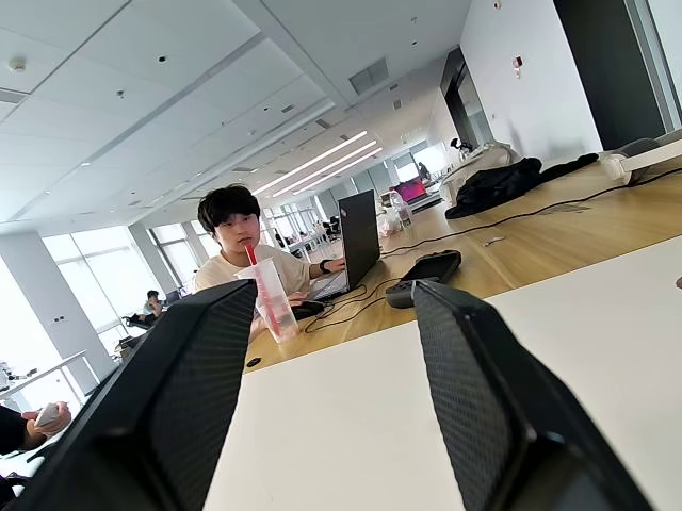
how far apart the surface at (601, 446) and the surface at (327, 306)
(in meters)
0.779
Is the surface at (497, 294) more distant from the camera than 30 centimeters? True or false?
true
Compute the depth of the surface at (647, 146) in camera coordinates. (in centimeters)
61.0
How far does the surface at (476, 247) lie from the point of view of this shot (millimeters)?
732
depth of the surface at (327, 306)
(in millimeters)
819
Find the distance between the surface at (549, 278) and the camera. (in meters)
0.420
